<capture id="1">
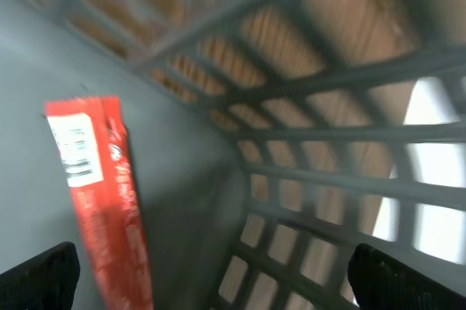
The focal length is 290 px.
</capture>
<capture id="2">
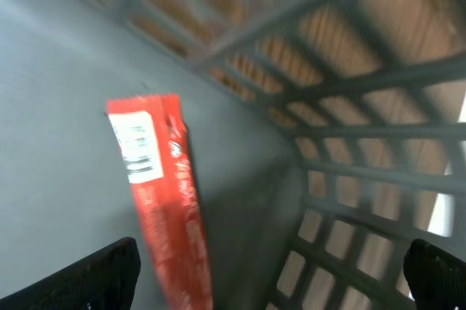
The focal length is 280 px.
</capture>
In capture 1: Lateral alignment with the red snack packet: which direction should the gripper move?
left
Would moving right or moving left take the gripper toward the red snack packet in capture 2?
left
